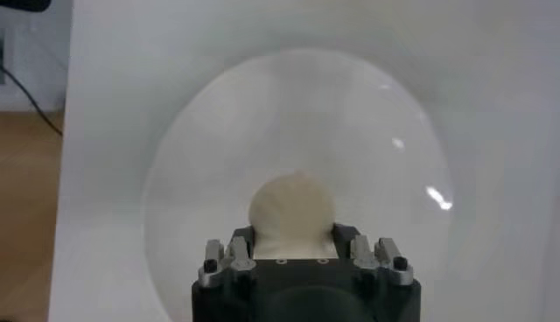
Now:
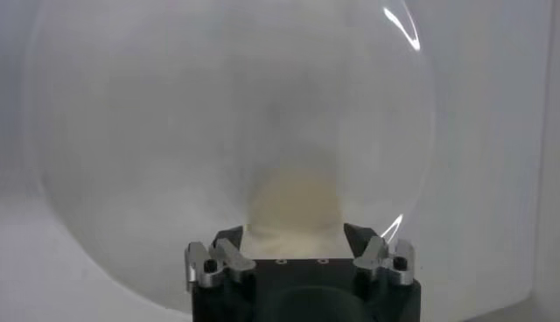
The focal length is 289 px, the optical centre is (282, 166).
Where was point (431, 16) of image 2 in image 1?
[457, 136]
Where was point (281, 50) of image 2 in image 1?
[331, 159]
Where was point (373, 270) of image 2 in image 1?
on the gripper
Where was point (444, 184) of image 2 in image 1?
[455, 278]
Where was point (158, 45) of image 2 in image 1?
[239, 151]
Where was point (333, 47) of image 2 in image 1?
[373, 159]
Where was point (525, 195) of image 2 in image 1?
[531, 296]
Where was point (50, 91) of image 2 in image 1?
[158, 181]
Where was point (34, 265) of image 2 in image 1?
[118, 310]
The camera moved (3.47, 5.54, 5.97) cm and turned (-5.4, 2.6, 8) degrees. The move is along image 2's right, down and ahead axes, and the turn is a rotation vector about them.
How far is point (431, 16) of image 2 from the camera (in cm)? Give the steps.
In image 1: (457, 136)
Lens distortion: small
With the camera's turn undone = (457, 136) rotated by (5.4, -2.6, -8) degrees = (435, 86)
Shift in y = 86 − 16 = 70 px
Pixels from centre = 86 − 166 = -80 px
Depth = (focal length × move down − pixels from centre × move ahead) / shift = (289 × 5.54 − (-80) × 5.97) / 70 = (1601.06 − (-477.6)) / 70 = 2078.66 / 70 = 29.7 cm
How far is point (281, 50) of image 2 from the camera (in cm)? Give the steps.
In image 1: (331, 159)
Lens distortion: small
With the camera's turn undone = (331, 159) rotated by (5.4, -2.6, -8) degrees = (315, 126)
Shift in y = 126 − 50 = 76 px
Pixels from centre = 126 − 166 = -40 px
Depth = (focal length × move down − pixels from centre × move ahead) / shift = (289 × 5.54 − (-40) × 5.97) / 76 = (1601.06 − (-238.8)) / 76 = 1839.86 / 76 = 24.2 cm
